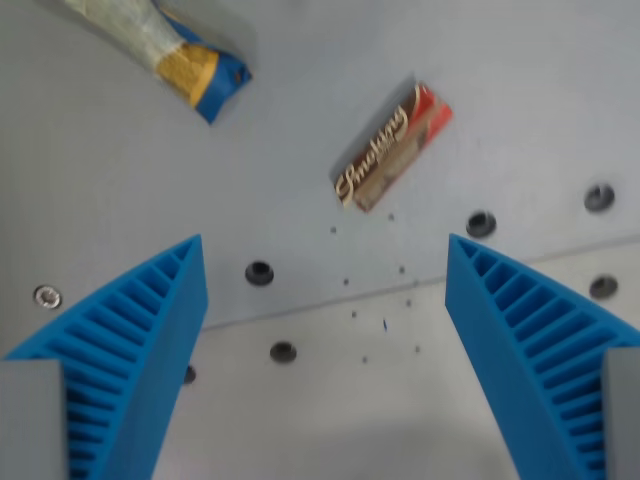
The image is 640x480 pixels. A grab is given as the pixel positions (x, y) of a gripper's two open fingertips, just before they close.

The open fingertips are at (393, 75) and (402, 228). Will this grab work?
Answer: No

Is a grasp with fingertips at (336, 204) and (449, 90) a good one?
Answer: Yes

